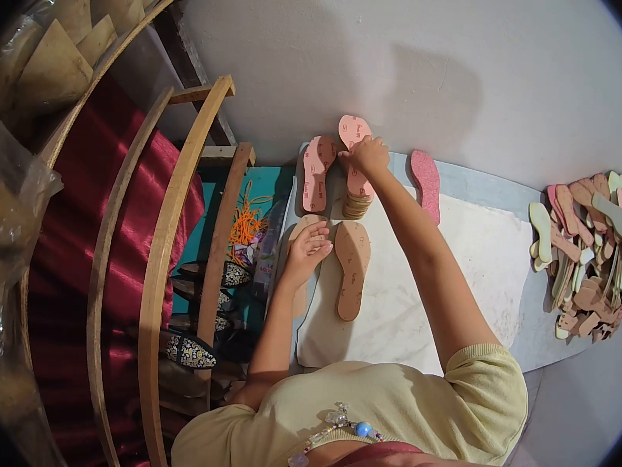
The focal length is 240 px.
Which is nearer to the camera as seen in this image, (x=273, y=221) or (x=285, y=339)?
(x=285, y=339)

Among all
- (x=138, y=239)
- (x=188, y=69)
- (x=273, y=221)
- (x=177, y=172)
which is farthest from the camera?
(x=273, y=221)

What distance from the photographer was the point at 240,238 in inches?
29.57

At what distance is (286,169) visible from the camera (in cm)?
81.1

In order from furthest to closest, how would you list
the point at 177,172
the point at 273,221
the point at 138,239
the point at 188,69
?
the point at 273,221
the point at 138,239
the point at 188,69
the point at 177,172

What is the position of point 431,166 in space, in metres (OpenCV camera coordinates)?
(0.365, -0.203, 0.639)

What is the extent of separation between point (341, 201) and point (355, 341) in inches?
14.18

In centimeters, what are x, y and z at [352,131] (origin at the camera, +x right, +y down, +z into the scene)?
(10.3, -25.5, 55.3)

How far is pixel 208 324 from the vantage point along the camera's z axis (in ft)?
1.648

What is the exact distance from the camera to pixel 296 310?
52.5 cm

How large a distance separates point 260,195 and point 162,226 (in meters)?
0.508

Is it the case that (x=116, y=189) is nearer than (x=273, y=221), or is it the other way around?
(x=116, y=189)

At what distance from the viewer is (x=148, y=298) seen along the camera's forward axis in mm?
277

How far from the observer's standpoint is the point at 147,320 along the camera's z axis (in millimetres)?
268

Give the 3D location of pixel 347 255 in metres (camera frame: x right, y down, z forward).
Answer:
(0.085, 0.052, 0.553)

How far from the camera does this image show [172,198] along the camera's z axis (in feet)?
1.066

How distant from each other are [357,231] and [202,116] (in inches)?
16.85

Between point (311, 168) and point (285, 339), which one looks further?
point (311, 168)

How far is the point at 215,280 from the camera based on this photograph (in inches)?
20.77

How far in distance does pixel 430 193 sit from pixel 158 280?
2.177 feet

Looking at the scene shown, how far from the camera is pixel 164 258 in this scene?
302 millimetres

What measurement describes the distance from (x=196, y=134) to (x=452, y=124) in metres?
0.618

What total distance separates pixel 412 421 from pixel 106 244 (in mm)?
522
